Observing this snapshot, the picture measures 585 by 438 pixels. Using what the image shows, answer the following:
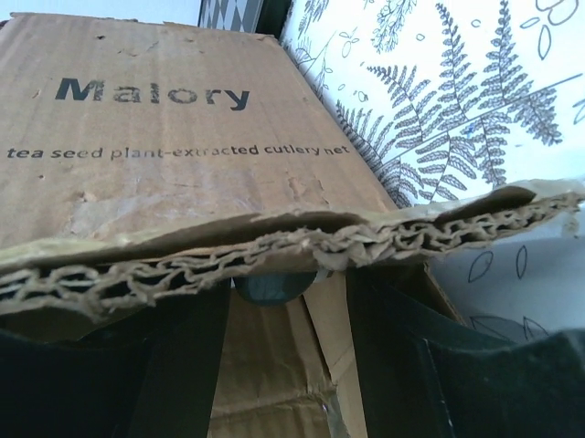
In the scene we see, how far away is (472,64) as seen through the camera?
0.375ft

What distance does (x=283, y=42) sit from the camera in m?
0.27

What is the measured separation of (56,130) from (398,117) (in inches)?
5.21

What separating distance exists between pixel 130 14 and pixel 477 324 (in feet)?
2.50

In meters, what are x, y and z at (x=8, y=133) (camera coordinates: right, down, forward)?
(-0.101, -0.032, 0.127)

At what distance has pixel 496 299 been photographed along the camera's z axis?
10.5cm

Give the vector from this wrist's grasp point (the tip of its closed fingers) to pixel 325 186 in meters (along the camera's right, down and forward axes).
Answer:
(0.014, -0.033, -0.015)

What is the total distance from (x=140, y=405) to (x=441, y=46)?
5.49 inches

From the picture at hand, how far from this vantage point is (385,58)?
155mm

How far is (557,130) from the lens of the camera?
9.0cm

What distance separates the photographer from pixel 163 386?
74mm

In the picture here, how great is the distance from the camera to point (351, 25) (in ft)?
0.60

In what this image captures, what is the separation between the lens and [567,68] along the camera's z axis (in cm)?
8.9

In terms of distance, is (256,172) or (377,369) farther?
(256,172)

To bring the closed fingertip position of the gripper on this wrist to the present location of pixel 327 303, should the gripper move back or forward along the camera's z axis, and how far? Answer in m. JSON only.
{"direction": "forward", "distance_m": 0.036}

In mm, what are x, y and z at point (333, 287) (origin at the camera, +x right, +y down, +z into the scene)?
(20, 32, 180)

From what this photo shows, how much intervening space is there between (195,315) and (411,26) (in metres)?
0.13

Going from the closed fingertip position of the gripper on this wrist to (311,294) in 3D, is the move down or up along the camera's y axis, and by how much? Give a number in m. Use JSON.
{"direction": "down", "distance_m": 0.021}

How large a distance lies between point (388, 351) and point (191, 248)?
0.05m

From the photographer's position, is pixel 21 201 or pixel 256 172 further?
pixel 256 172

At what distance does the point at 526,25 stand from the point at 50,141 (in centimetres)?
15.6

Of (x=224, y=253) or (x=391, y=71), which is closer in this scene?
(x=224, y=253)

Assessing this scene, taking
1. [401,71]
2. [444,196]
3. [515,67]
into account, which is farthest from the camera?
[401,71]

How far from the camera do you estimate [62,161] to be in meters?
0.12

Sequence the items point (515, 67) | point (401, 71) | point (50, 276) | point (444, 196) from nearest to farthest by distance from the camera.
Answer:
point (50, 276) → point (515, 67) → point (444, 196) → point (401, 71)

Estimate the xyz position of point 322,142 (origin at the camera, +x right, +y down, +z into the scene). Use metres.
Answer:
(0.013, -0.035, 0.157)

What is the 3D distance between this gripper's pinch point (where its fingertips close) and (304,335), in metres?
0.06
